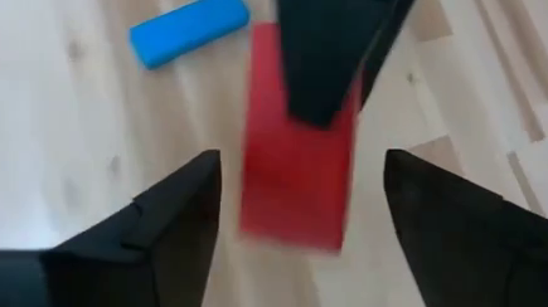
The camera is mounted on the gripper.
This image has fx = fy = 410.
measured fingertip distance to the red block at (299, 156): 0.3 in
